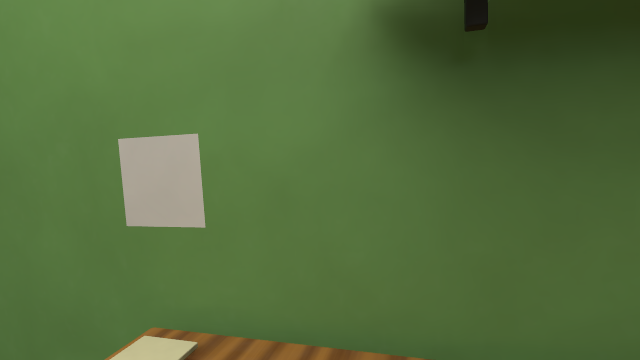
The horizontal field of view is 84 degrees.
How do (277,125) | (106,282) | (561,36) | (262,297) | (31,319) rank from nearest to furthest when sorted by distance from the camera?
(561,36)
(277,125)
(262,297)
(106,282)
(31,319)

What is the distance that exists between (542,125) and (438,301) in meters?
0.36

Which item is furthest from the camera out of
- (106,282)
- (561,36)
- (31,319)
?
(31,319)

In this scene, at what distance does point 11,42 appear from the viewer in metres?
0.91

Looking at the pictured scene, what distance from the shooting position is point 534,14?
583mm

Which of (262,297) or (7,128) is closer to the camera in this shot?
(262,297)

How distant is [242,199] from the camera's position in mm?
768

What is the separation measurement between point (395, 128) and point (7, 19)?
101.3 centimetres

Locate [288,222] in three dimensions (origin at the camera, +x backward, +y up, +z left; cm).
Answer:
(-74.3, -8.9, 6.6)

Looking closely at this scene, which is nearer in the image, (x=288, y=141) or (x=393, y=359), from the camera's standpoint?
(x=393, y=359)

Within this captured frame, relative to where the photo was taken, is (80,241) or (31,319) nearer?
(80,241)

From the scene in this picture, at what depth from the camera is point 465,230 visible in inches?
25.45

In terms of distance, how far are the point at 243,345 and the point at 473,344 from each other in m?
0.44

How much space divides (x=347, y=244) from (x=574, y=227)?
15.44 inches

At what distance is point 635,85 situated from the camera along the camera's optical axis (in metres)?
0.56

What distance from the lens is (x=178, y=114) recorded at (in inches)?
31.15

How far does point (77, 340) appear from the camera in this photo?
3.113 feet

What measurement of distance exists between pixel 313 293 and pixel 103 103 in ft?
2.17

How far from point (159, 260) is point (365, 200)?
51.7 centimetres

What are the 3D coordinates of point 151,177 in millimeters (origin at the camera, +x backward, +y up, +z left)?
(-829, 6, 392)

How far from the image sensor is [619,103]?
1.846 feet

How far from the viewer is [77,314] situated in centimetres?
93.9

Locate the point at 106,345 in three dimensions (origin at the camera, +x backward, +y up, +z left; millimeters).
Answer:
(-921, -428, 552)
